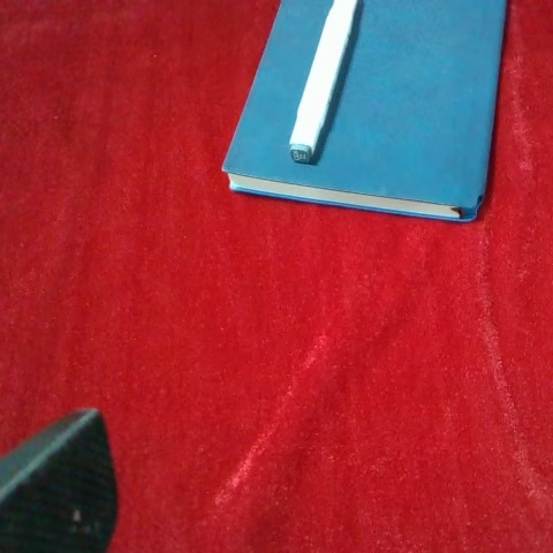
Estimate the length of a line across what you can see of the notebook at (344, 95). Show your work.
Real size ≈ 15.7 cm
Edge pixels: (253, 85), (493, 112)
Size in pixels = √((493 − 253)² + (112 − 85)²) = 242 px
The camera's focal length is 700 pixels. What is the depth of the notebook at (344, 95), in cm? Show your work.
Distance = focal length × real size ÷ size in pixels = 700 × 15.7 ÷ 242 = 45.4 cm
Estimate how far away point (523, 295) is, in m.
0.395
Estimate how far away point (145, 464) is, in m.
0.350
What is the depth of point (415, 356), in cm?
37.7
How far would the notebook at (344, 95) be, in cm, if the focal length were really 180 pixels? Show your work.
Distance = focal length × real size ÷ size in pixels = 180 × 15.7 ÷ 242 = 11.7 cm
